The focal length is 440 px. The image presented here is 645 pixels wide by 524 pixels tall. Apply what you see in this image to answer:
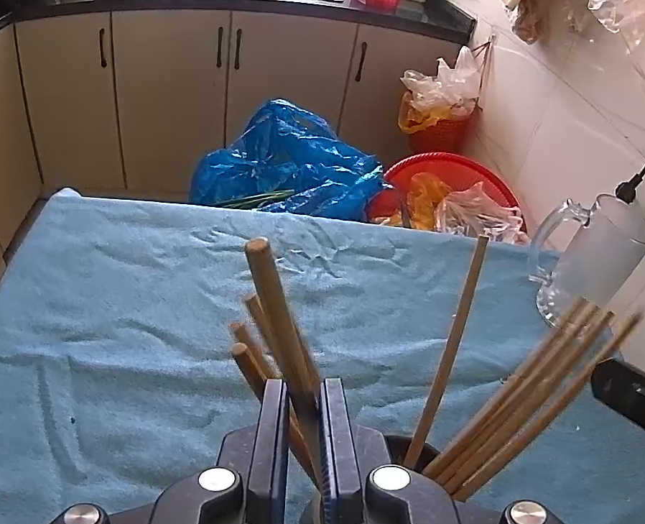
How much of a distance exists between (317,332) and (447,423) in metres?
0.144

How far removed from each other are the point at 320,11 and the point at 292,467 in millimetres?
1209

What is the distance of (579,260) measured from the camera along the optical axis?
421mm

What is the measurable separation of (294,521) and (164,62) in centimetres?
130.6

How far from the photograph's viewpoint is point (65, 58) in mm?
1130

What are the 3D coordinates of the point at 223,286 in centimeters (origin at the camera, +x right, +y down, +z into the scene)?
(-9.6, 2.3, 42.2)

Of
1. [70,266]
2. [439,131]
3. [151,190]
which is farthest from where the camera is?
[151,190]

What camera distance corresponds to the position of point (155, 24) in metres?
1.108

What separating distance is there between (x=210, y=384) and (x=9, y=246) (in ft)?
4.542

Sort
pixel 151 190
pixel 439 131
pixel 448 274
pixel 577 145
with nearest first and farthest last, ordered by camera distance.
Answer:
pixel 448 274 < pixel 577 145 < pixel 439 131 < pixel 151 190

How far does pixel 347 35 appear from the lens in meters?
1.190

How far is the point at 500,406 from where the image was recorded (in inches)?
8.04

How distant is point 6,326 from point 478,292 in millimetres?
495

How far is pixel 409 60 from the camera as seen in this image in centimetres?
124.7

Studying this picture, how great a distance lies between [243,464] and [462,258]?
473 millimetres

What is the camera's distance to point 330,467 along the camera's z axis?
0.275ft

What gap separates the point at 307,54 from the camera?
1.225 m

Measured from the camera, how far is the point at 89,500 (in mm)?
252

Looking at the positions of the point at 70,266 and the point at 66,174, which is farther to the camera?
the point at 66,174

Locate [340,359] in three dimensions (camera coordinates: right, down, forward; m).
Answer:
(0.017, 0.086, 0.386)

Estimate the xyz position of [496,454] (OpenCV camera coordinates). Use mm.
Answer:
(91, 98, 200)

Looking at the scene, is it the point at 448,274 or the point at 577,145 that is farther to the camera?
the point at 577,145
